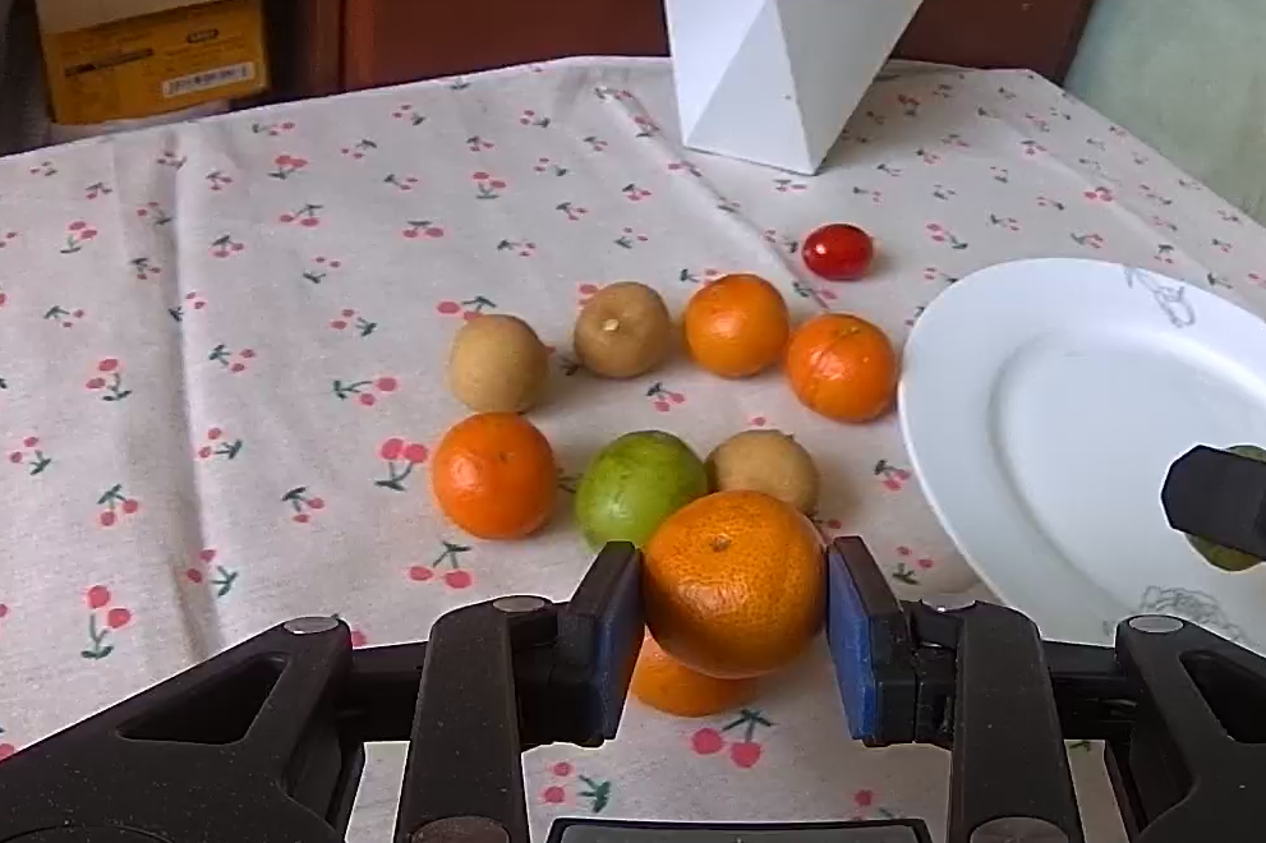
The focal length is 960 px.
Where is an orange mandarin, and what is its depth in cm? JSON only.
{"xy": [735, 583], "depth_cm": 13.5}
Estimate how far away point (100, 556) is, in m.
0.179
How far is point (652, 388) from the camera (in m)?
0.275
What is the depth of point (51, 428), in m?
0.203
